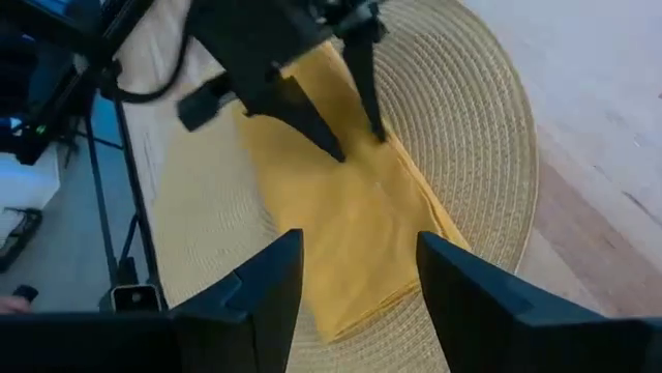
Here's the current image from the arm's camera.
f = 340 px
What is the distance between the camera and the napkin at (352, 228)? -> Somewhere near 0.243 metres.
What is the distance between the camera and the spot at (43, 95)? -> Somewhere near 0.594 metres.
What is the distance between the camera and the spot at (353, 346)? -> Somewhere near 0.231 metres.
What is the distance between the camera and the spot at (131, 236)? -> Somewhere near 0.389 metres.
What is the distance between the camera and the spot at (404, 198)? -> Somewhere near 0.229 metres.
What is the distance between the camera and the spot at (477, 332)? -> Somewhere near 0.070 metres.
